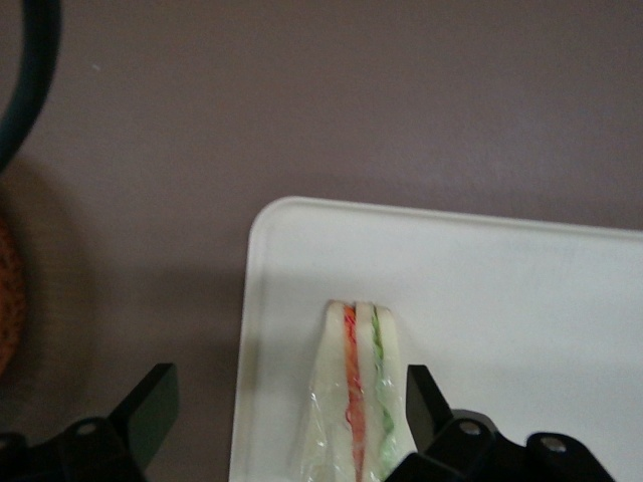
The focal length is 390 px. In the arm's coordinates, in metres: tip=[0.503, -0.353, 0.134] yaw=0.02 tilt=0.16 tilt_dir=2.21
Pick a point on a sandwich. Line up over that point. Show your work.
Sandwich: pixel (359, 397)
Where the gripper would land: (323, 309)
Error right in the picture: about 0.027 m
Error up in the picture: about -0.057 m
Picture right, in the arm's axes = (cos(yaw), sin(yaw)) = (cos(0.02), sin(0.02)) = (1.000, 0.020)
Picture up, in the arm's axes = (-sin(yaw), cos(yaw)) = (-0.020, 1.000)
Move = error right * picture right + error up * picture up = 0.027 * (1.000, 0.020) + (-0.057) * (-0.020, 1.000) = (0.028, -0.056) m
Goal = tip + move = (0.503, -0.353) + (0.028, -0.056) = (0.531, -0.409) m
Distance to move = sqrt(0.028^2 + (-0.056)^2) = 0.063 m
Lined up before the move (within 0.02 m)? 0.063 >= 0.02, so no
